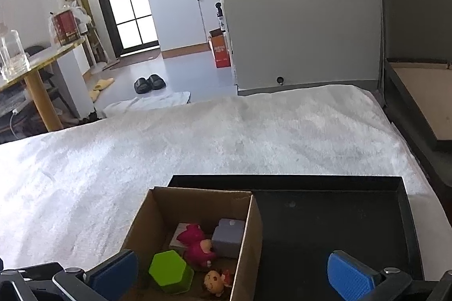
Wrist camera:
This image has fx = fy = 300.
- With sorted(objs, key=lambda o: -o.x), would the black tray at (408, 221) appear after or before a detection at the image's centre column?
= before
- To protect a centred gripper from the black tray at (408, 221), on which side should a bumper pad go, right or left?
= right
